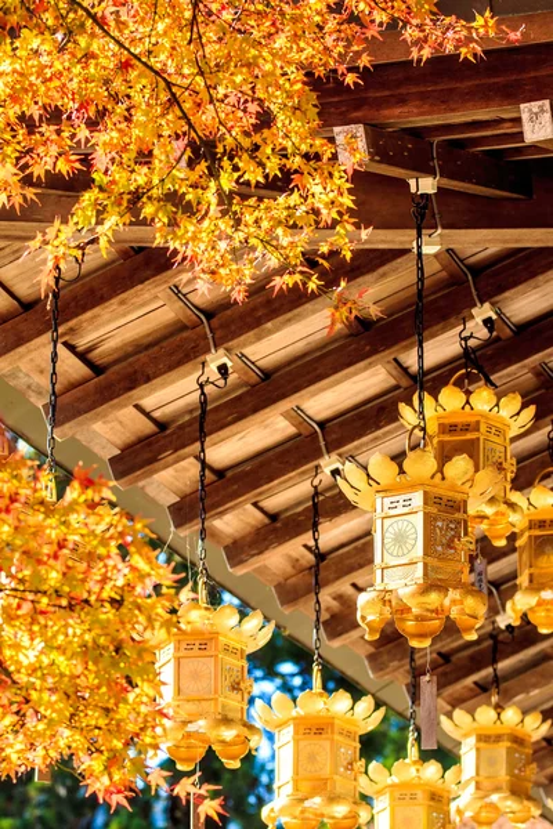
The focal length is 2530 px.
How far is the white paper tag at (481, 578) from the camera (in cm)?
931.4
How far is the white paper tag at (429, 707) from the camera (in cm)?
993.5
